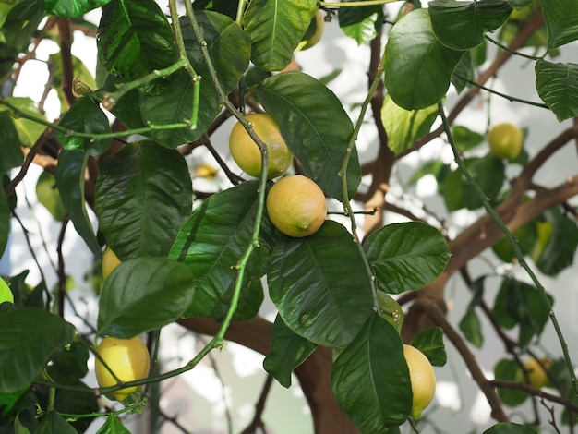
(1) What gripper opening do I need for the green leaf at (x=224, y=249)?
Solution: 9.2 centimeters, roughly.
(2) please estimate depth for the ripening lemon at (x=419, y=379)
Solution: Roughly 101.9 centimeters from the viewpoint.
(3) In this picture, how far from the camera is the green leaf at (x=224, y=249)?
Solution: About 101.0 centimeters from the camera.
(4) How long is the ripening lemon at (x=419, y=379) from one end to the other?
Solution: around 6.9 centimeters
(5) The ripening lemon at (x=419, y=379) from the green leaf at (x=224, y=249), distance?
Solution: It comes to 23.2 centimeters.
